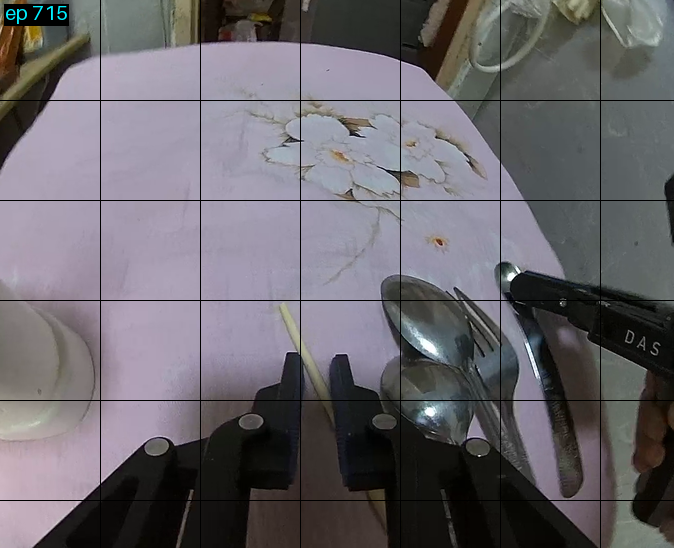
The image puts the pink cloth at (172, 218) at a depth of fifteen centimetres.
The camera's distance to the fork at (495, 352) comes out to thirteen centimetres.
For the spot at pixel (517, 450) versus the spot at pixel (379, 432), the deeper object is the spot at pixel (517, 450).
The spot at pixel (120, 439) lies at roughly nine centimetres from the camera.
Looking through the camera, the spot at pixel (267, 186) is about seventeen centimetres away.
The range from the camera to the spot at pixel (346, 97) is twenty-six centimetres.
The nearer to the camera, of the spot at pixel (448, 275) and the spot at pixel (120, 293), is the spot at pixel (120, 293).
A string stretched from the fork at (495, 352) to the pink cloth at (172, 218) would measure eighteen centimetres.
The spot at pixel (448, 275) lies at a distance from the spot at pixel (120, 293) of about seventeen centimetres.
